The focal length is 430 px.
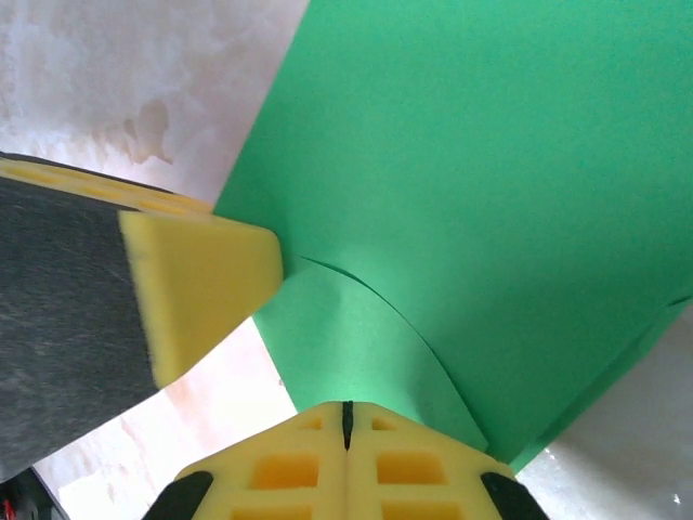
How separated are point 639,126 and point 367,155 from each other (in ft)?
0.201

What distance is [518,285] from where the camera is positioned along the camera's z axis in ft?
0.290

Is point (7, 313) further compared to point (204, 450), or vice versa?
point (204, 450)

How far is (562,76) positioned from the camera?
79mm

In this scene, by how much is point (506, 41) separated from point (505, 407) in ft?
0.254

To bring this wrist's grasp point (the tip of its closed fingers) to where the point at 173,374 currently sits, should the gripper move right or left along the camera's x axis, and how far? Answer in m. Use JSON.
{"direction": "left", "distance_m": 0.035}

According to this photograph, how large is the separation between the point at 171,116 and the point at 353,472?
0.162 m

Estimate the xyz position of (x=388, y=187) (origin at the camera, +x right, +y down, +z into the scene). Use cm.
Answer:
(1.1, -2.0, 10.9)

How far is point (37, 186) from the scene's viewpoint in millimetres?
74

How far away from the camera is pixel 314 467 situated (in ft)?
0.227

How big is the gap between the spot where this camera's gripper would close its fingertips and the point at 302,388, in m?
0.046

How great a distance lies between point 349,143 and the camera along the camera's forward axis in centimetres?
11.8

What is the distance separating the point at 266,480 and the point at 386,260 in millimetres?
59

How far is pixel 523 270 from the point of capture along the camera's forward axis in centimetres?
8.7

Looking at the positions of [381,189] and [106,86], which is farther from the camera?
[106,86]

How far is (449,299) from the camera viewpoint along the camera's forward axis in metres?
0.099

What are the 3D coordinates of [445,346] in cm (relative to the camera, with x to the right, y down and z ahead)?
(2.3, 1.9, 10.0)

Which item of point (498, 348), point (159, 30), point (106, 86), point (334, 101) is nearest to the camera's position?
point (498, 348)

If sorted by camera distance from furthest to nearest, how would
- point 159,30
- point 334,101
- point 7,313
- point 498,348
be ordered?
point 159,30
point 334,101
point 498,348
point 7,313

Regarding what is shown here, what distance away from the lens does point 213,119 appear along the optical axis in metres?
0.158

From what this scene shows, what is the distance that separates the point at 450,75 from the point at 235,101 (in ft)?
0.277

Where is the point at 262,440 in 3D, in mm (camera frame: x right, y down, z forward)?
(-15, 30, 73)

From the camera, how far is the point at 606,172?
0.252ft

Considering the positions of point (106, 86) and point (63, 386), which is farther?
point (106, 86)

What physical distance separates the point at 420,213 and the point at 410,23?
0.045 meters

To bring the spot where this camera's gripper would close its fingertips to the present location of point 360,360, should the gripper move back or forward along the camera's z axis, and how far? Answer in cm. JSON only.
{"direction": "forward", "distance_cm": 2.3}

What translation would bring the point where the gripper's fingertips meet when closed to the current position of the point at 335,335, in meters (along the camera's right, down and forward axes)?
(-0.004, -0.015, 0.028)
